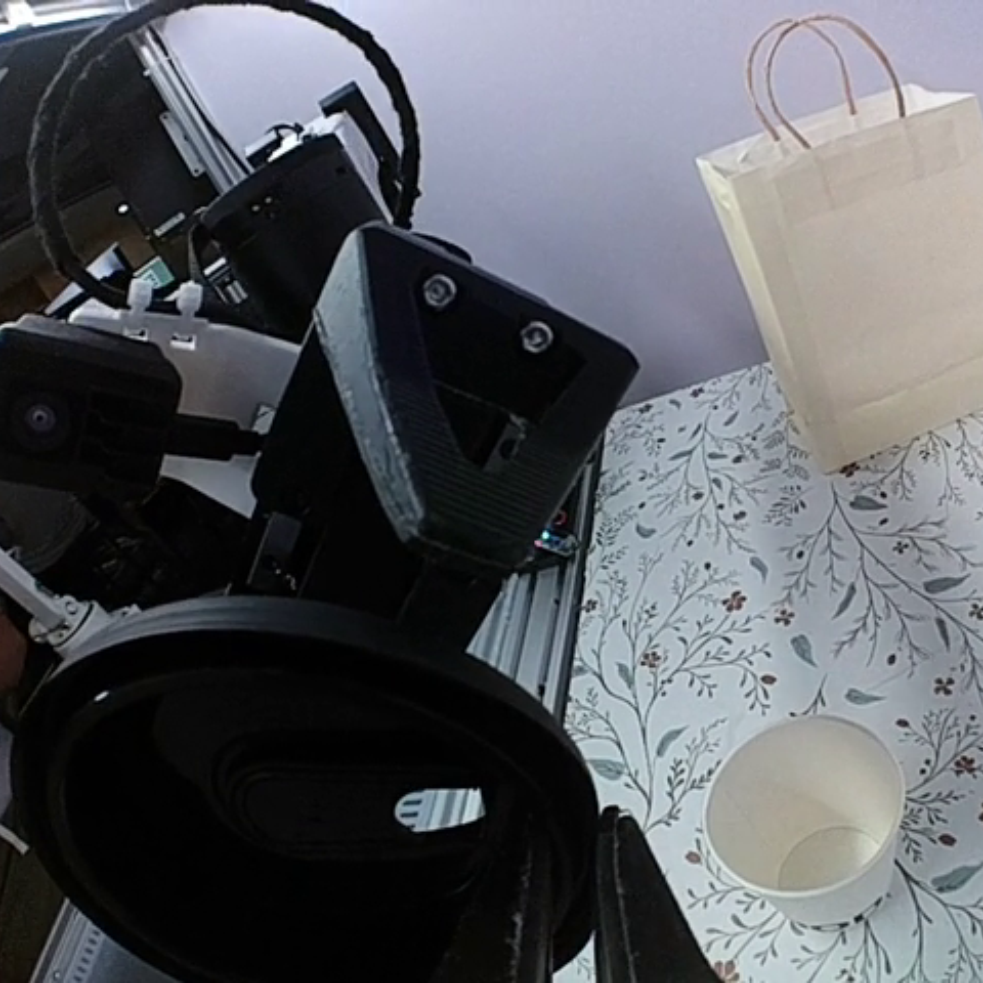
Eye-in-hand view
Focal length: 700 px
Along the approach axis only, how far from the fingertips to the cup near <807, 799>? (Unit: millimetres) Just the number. 160
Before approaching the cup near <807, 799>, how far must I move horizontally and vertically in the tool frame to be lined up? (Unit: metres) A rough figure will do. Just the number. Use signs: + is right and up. 0.13, -0.20
